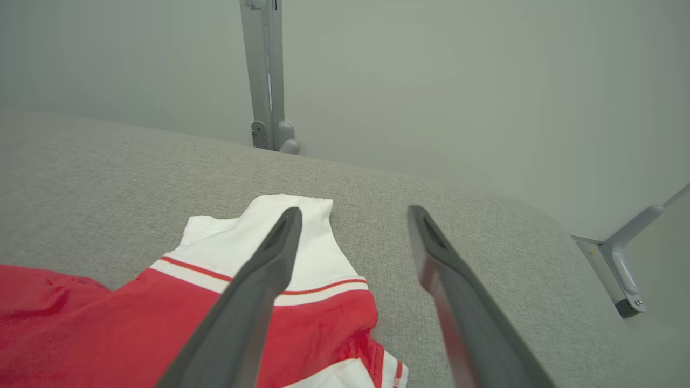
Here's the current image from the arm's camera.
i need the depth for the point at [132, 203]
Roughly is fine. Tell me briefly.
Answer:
Its depth is about 246 mm.
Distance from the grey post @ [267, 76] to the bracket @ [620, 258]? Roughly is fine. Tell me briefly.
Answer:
My estimate is 1005 mm.
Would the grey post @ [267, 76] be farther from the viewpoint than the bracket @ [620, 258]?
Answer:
no
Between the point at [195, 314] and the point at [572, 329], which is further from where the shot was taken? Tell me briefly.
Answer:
It would be the point at [572, 329].
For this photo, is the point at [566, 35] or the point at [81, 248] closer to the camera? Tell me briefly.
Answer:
The point at [81, 248].
